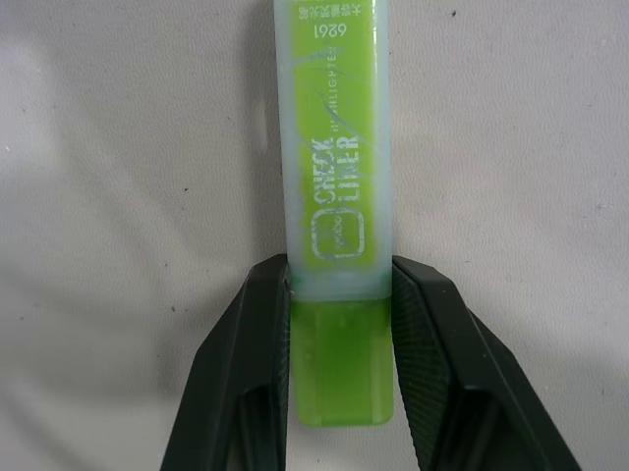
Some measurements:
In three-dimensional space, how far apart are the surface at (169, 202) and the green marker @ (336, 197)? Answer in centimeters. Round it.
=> That's roughly 5 centimeters.
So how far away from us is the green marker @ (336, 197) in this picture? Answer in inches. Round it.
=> The depth is 4 inches.
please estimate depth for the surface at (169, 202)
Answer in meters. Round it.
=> Its depth is about 0.11 meters.
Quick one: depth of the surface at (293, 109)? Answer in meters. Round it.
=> Approximately 0.09 meters.
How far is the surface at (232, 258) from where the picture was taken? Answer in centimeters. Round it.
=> The depth is 11 centimeters.
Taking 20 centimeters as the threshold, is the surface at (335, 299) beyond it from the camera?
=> Nope
